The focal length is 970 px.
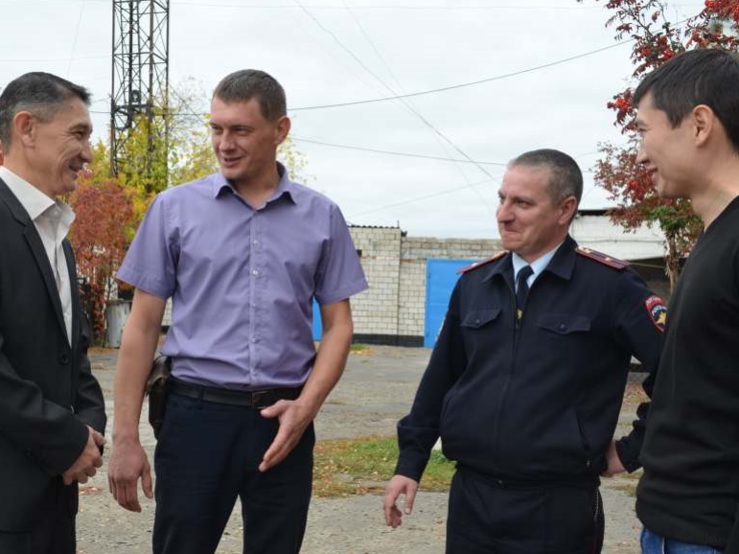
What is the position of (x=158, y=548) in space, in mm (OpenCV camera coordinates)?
(-724, 933, 3315)

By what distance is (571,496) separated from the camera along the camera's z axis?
3.09m

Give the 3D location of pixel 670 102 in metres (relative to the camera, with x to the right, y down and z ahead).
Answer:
(0.71, -0.41, 2.28)

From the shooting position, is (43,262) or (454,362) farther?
(454,362)

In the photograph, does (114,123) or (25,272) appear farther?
(114,123)

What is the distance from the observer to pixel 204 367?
130 inches

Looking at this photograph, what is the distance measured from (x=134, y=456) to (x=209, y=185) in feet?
3.22

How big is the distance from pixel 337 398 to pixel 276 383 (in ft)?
35.3

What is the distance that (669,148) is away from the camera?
2.29 meters

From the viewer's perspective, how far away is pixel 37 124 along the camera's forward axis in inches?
121

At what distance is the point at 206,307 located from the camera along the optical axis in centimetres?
333

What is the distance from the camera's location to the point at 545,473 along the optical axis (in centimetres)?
305

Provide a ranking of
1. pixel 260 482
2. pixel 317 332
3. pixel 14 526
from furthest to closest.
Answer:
1. pixel 317 332
2. pixel 260 482
3. pixel 14 526

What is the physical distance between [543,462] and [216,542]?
1.16 metres

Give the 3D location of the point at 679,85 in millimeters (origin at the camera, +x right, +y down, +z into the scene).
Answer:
(729, -451, 2275)

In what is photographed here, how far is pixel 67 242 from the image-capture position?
329 centimetres

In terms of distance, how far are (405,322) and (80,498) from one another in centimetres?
2237

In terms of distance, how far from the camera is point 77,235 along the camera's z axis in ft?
69.5

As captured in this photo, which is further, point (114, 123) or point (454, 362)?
point (114, 123)

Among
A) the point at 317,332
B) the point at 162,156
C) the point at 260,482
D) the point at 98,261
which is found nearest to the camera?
the point at 260,482

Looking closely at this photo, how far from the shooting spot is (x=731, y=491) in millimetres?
2115

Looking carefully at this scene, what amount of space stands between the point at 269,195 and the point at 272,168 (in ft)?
0.32

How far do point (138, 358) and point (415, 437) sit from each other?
3.32 ft
